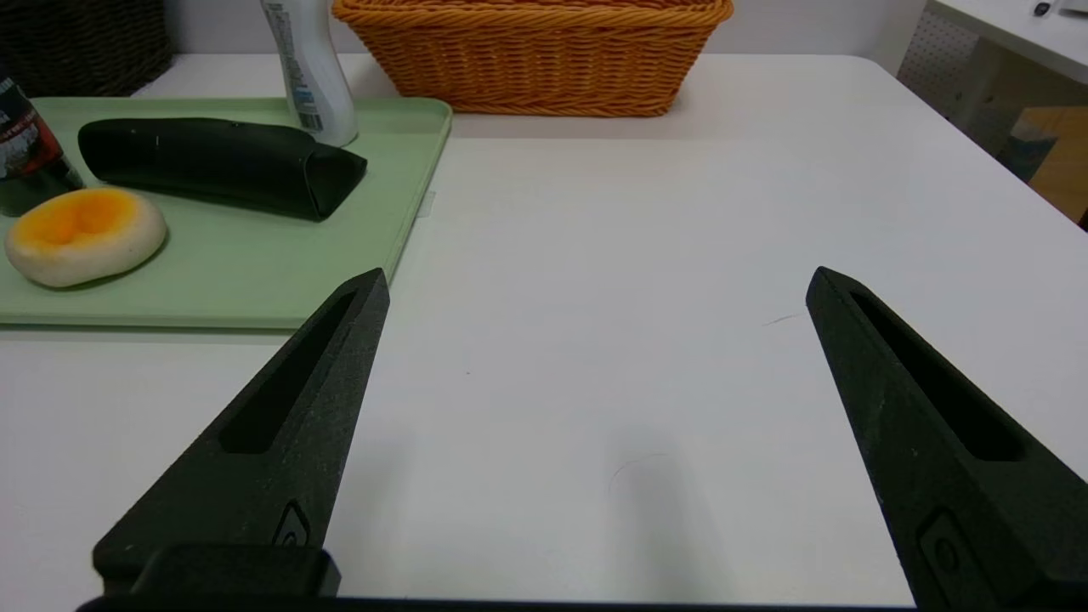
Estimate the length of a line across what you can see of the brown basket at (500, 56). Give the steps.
Actual size ≈ 24.1 cm
Opposite edges: (375, 58), (695, 58)
Size in the image = 695 - 375 = 320 px
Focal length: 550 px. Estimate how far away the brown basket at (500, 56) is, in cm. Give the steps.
Distance from the camera = focal length · actual size / size in the image = 550 · 24.1 / 320 = 41.4 cm
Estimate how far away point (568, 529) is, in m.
0.190
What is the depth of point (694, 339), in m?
0.256
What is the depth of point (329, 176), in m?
0.332
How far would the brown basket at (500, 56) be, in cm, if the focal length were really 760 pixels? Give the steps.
Distance from the camera = focal length · actual size / size in the image = 760 · 24.1 / 320 = 57.2 cm
